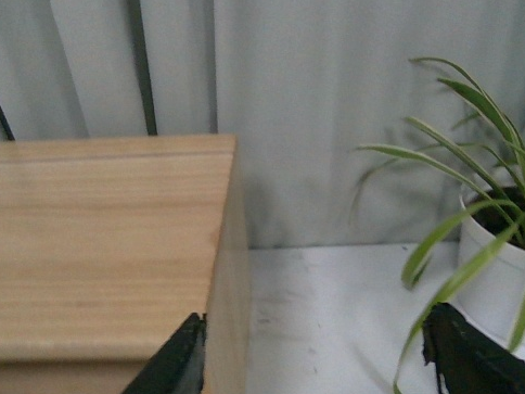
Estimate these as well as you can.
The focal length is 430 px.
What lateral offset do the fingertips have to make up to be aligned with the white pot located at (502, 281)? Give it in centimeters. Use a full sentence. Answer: Relative to the jaws, the side-to-side position of the white pot located at (502, 281) is 23.4cm to the right.
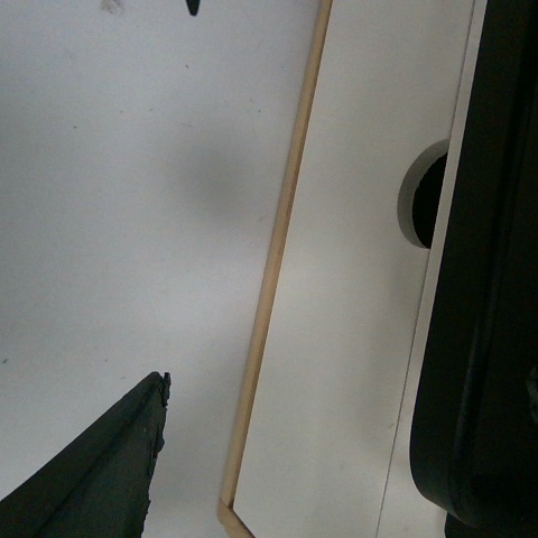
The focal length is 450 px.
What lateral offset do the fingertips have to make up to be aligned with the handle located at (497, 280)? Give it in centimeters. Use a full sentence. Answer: Relative to the jaws, the side-to-side position of the handle located at (497, 280) is 3.6cm to the right.
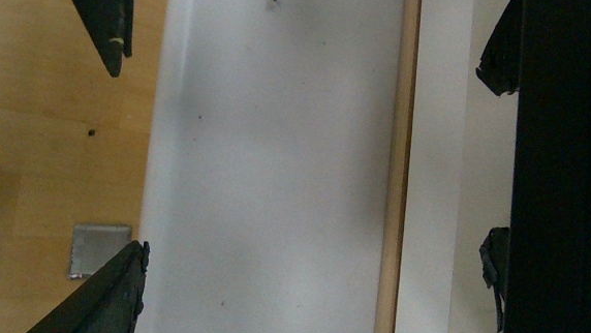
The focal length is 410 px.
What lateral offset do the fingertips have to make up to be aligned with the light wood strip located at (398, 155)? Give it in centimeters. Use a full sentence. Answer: Relative to the jaws, the side-to-side position of the light wood strip located at (398, 155) is 9.1cm to the right.
